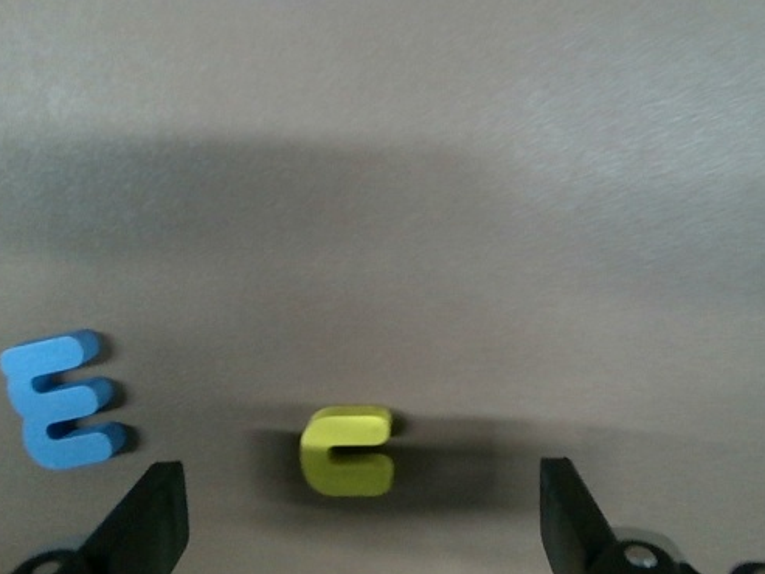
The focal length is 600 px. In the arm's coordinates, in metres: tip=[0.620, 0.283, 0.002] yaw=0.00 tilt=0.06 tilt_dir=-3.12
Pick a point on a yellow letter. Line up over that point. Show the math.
Yellow letter: at (340, 475)
Where the gripper would land: (364, 467)
Error right in the image ≈ -0.006 m
Error up in the image ≈ -0.001 m
Image right, in the arm's axes = (cos(yaw), sin(yaw)) = (cos(0.00), sin(0.00)) = (1.000, 0.000)
Image up, in the arm's axes = (-sin(yaw), cos(yaw)) = (0.000, 1.000)
Move = error right · image right + error up · image up = -0.006 · (1.000, 0.000) + (-0.001) · (0.000, 1.000) = (-0.006, -0.001) m
New position = tip + move = (0.620, 0.283) + (-0.006, -0.001) = (0.614, 0.282) m
Distance to move = √((-0.006)² + (-0.001)²) = 0.006 m
Lined up before moving (within 0.02 m)? 0.006 < 0.02, so yes
